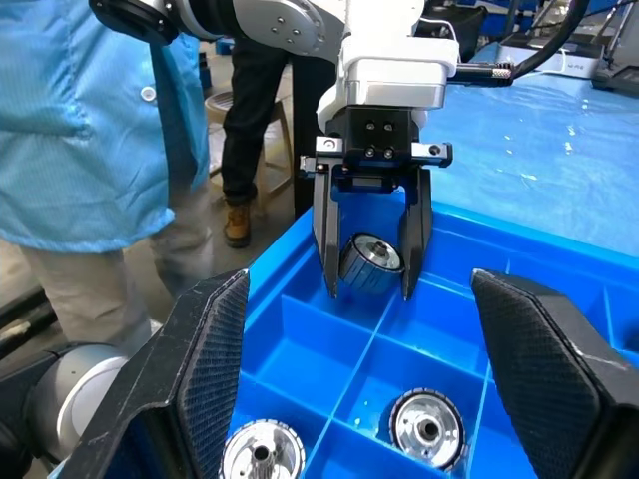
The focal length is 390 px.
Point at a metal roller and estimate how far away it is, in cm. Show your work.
Position in the image: (371, 264)
Endpoints: (344, 249), (397, 281)
Span in pixels = sqrt((397 - 344)^2 + (281 - 249)^2) = 62 px
Real span ≈ 3.5 cm
Depth = focal length * real span / span in pixels = 390 * 3.5 / 62 = 22.0 cm
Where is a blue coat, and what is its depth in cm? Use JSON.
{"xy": [85, 172], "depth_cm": 46.5}
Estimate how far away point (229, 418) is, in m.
0.081
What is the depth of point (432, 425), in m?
0.175
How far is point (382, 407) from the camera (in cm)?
19.9
